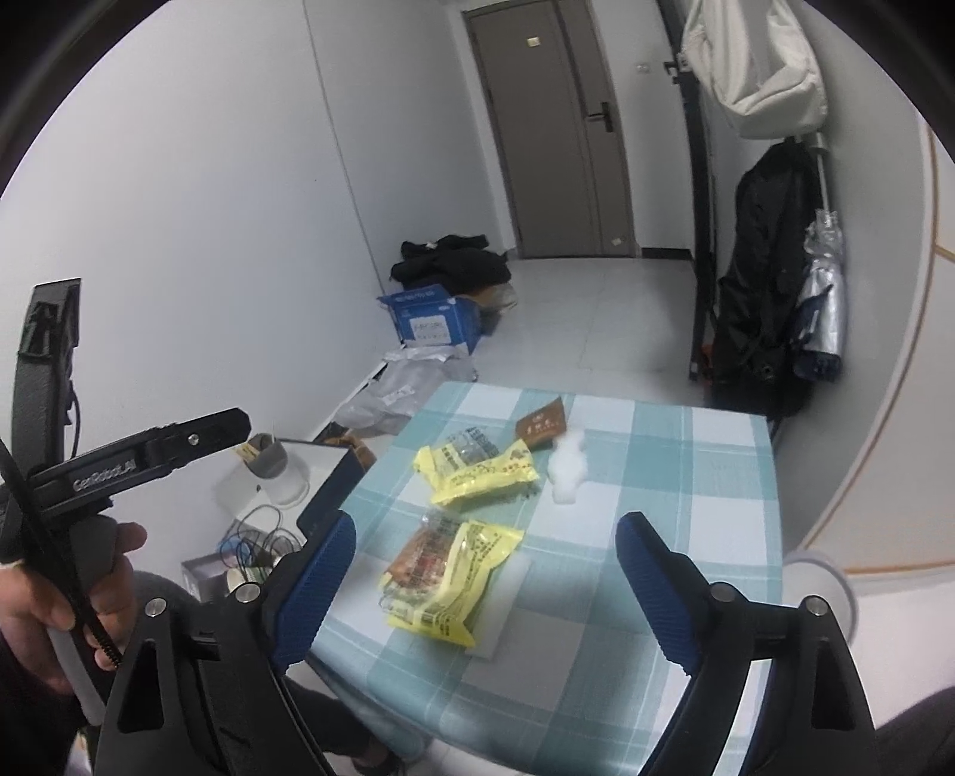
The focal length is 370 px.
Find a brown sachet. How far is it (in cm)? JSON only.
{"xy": [542, 425], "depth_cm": 39.4}
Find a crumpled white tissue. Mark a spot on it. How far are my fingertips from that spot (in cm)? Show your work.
Where the fingertips would meet: pixel (488, 514), depth ≈ 12.9 cm
Crumpled white tissue: pixel (567, 469), depth ≈ 33.8 cm
Ahead = object depth - fingertip depth = 33.8 - 12.9 = 20.9 cm
Right of the fingertips ≈ 7.6 cm
Down from the fingertips ≈ 1.7 cm
Distance = sqrt(ahead^2 + right^2 + down^2) = sqrt(20.9^2 + 7.6^2 + 1.7^2) = 22.3 cm
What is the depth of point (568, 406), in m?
0.44
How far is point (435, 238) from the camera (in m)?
1.66
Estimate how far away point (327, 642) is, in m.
0.26
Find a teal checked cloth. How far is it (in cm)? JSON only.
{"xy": [656, 508], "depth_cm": 30.3}
